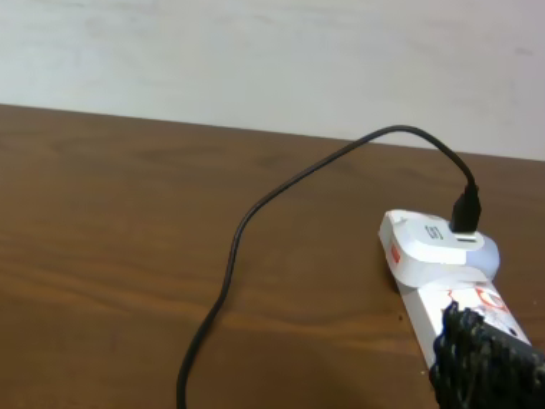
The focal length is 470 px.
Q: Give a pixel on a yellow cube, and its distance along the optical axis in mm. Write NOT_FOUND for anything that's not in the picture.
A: NOT_FOUND
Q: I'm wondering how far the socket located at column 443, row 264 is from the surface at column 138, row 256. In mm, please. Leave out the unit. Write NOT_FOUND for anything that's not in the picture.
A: 224
